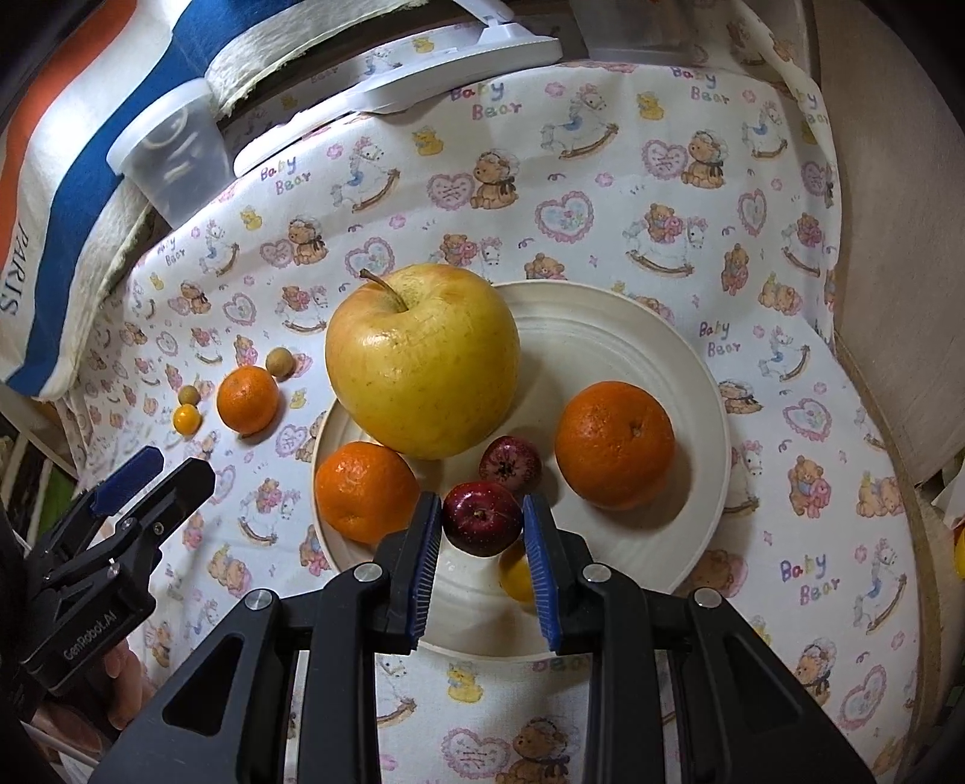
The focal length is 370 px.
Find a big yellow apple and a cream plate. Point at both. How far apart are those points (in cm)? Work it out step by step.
Big yellow apple: pixel (423, 344), depth ≈ 13.3 cm
Cream plate: pixel (581, 336), depth ≈ 19.9 cm
Offset in the image plane ≈ 7.8 cm
Depth offset = 19.9 − 13.3 = 6.6 cm
Distance = √(offset in the image plane² + depth offset²) = √(7.8² + 6.6²) = 10.2 cm
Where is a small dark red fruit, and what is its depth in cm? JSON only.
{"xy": [480, 512], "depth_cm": 11.4}
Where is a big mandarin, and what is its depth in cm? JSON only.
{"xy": [249, 395], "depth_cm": 21.7}
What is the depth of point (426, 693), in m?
0.12
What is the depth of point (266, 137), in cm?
19.2
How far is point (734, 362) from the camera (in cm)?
20.3
